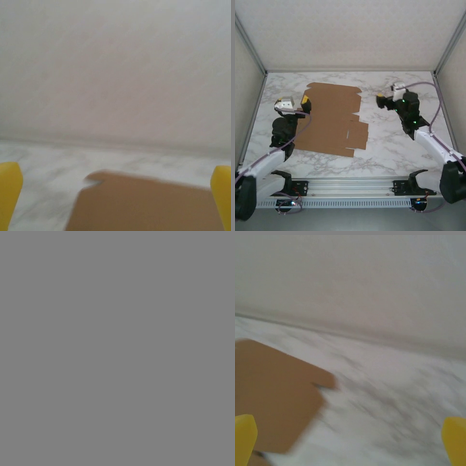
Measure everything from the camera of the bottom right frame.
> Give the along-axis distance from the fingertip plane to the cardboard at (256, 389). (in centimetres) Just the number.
26.7
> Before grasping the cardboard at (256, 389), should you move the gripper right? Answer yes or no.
no
